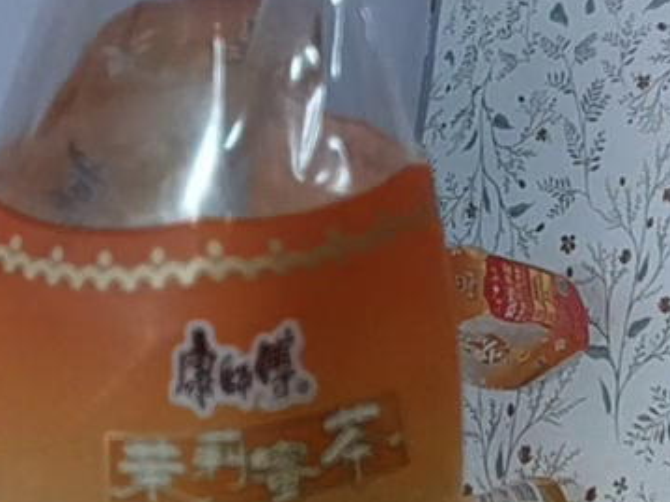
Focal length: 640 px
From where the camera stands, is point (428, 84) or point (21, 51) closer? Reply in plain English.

It looks like point (21, 51) is nearer.

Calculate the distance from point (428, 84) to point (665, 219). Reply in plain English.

Approximately 15 in.

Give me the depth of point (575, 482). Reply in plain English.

About 17 in from the camera.

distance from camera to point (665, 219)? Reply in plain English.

17 in.

